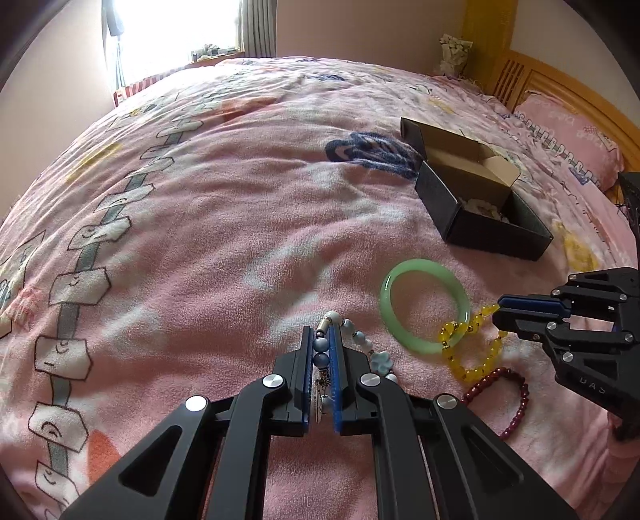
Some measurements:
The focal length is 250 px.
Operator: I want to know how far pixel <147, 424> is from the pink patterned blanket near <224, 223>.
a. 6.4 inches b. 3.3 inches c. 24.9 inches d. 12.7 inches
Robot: a.
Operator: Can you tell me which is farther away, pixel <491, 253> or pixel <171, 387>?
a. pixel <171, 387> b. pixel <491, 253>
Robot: b.
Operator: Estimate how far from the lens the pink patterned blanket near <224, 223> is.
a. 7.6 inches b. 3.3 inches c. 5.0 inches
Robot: a.
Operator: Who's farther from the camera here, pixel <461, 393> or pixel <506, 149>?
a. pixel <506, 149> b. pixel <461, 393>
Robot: a.
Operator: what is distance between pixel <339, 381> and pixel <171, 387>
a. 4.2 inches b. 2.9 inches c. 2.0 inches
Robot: a.
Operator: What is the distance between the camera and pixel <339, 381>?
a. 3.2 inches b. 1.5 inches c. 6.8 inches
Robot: a.
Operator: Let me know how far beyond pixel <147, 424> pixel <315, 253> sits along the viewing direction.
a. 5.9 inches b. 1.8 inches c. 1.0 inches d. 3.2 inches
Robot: d.
